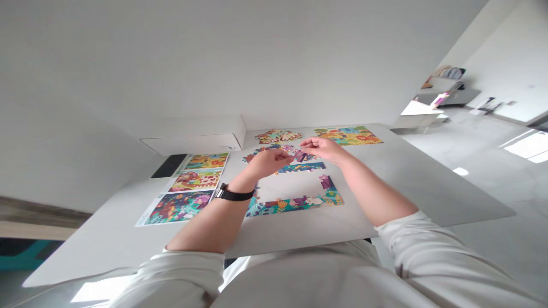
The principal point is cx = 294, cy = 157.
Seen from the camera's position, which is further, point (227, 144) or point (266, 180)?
point (227, 144)

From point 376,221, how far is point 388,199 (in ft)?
0.279

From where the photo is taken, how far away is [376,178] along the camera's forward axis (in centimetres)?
32.4

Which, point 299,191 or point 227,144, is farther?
point 227,144

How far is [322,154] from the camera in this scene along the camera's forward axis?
35.8cm

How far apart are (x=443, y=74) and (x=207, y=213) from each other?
13.439 ft

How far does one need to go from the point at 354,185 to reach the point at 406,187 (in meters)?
0.334

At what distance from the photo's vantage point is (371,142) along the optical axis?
0.696 meters

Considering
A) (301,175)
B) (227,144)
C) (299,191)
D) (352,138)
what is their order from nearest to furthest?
1. (299,191)
2. (301,175)
3. (227,144)
4. (352,138)

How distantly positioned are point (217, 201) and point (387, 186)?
1.247ft

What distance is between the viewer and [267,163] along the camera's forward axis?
1.058 feet

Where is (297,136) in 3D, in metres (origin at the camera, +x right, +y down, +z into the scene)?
(0.018, -0.153, 0.724)

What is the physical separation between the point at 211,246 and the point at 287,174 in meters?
0.323

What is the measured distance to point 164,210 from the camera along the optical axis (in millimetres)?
415

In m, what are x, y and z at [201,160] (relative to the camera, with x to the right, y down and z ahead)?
(-0.408, 0.015, 0.589)

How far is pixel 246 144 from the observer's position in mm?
688

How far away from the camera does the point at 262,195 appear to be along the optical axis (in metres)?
0.449

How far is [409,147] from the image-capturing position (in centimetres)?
65.4

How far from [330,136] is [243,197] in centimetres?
60.9

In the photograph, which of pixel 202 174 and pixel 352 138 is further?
pixel 352 138

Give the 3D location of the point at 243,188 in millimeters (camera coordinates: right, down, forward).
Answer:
(-110, 87, 293)

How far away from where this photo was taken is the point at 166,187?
491 mm

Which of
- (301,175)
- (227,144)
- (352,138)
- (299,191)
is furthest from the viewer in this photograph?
(352,138)
